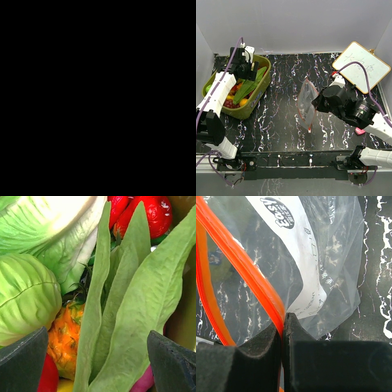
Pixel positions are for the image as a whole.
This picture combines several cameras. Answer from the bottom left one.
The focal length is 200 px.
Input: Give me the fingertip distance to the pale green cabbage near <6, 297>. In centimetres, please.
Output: 7.8 cm
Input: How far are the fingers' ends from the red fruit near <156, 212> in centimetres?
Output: 15.1 cm
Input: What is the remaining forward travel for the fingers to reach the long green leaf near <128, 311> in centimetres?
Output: 1.7 cm
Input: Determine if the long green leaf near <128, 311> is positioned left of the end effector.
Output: No
